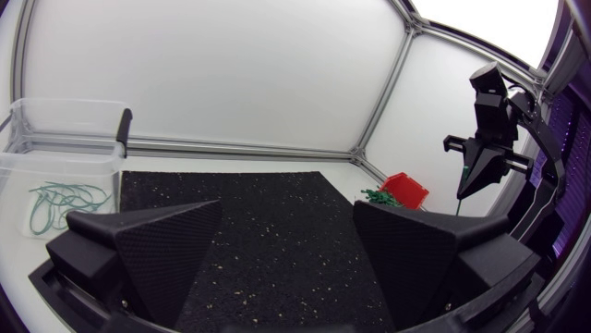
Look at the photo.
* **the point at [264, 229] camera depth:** 39.3 centimetres.
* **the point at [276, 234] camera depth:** 39.3 centimetres.
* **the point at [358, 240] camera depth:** 46.3 centimetres.
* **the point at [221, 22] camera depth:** 42.4 centimetres.
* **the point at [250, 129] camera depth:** 64.8 centimetres.
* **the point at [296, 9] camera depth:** 50.0 centimetres.
